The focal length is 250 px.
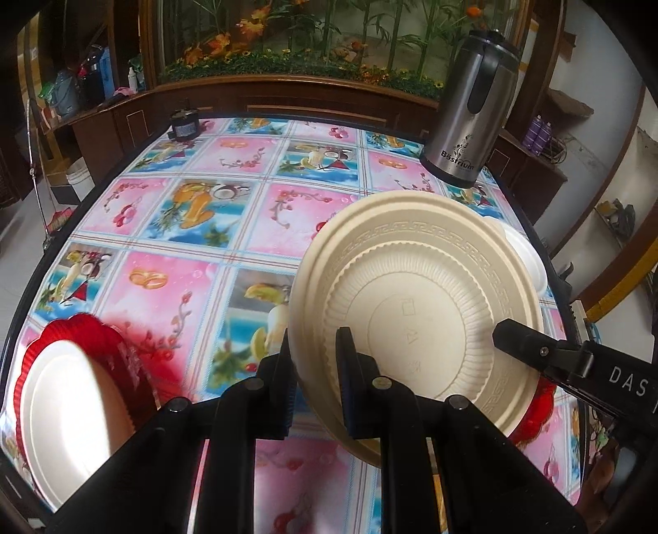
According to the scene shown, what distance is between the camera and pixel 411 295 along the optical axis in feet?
0.491

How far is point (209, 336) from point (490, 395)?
216 mm

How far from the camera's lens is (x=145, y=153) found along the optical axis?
0.383 metres

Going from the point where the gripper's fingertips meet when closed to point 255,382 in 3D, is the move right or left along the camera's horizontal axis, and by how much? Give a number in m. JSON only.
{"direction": "left", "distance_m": 0.020}

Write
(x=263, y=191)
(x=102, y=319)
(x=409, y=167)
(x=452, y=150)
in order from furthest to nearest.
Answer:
1. (x=409, y=167)
2. (x=452, y=150)
3. (x=263, y=191)
4. (x=102, y=319)

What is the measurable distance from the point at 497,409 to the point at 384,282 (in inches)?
4.07

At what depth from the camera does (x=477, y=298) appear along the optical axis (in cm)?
14.2

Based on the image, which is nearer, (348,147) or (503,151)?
(348,147)

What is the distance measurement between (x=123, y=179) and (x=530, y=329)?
21.49 inches

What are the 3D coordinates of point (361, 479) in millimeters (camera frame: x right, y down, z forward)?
(34, 161, 142)

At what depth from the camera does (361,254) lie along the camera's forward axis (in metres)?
0.140

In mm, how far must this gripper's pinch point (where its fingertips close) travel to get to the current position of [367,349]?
30

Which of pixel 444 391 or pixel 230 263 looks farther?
pixel 230 263

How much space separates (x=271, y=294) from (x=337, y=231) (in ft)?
0.433

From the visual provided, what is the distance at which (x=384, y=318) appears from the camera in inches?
5.60

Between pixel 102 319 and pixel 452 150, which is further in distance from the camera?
pixel 452 150

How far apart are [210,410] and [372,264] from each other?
0.114 metres

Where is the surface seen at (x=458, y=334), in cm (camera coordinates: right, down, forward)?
(9.3, 4.2, 14.3)

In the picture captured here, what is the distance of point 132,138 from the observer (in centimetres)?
99.0

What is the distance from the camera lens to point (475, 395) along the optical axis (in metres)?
0.115

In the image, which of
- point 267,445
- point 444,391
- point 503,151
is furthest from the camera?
point 503,151

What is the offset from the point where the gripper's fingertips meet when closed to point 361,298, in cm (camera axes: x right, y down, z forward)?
(2.6, -1.9, 1.3)

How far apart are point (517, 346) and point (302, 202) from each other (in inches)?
11.02

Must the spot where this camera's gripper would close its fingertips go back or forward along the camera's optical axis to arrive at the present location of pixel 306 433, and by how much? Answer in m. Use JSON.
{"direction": "forward", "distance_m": 0.033}

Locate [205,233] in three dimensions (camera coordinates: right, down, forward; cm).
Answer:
(-12.8, -4.2, 27.1)

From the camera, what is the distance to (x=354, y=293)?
0.142 m

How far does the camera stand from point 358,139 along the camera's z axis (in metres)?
0.453
